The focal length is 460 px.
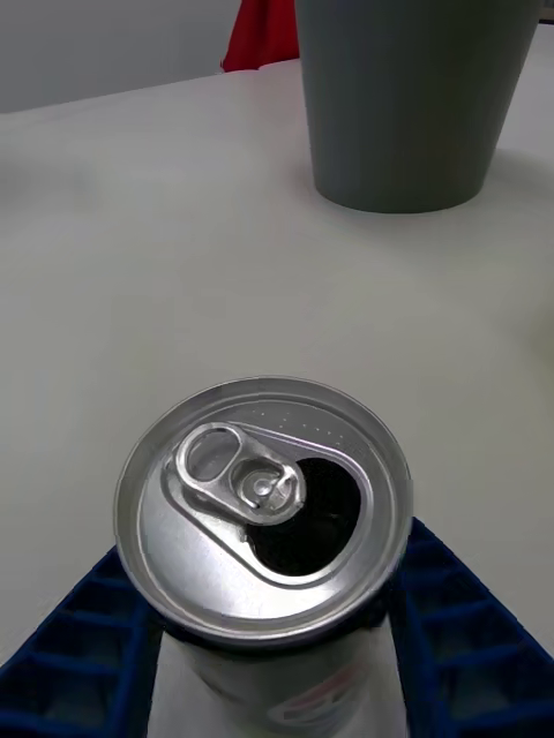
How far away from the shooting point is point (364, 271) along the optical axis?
12.47 inches

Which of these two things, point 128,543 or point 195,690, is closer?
point 128,543

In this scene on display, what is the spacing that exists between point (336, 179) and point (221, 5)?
722 millimetres

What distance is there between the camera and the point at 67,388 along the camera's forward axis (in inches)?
9.62

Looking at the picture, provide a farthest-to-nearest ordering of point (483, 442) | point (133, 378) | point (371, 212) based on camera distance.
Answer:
point (371, 212), point (133, 378), point (483, 442)

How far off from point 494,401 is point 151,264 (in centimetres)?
25.0

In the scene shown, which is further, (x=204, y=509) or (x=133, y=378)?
(x=133, y=378)

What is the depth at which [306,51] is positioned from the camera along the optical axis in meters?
0.34

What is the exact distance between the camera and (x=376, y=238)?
350mm

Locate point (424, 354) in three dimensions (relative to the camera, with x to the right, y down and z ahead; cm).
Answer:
(8.4, -1.0, 25.2)

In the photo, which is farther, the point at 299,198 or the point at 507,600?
the point at 299,198

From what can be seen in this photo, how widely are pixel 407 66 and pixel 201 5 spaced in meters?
0.75

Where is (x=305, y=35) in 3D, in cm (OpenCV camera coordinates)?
(2.5, -25.1, 33.3)

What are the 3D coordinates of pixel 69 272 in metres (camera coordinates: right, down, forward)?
(-0.151, -0.074, 0.336)

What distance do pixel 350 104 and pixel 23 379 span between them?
0.962ft

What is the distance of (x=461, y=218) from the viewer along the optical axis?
1.195ft

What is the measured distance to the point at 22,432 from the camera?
22.2 cm

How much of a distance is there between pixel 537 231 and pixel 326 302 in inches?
7.26

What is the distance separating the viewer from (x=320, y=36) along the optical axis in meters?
0.32

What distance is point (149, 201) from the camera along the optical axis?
1.406ft

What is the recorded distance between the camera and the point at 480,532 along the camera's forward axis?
0.17 metres

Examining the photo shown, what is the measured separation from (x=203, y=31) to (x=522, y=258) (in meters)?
0.84

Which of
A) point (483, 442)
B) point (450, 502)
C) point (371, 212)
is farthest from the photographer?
point (371, 212)
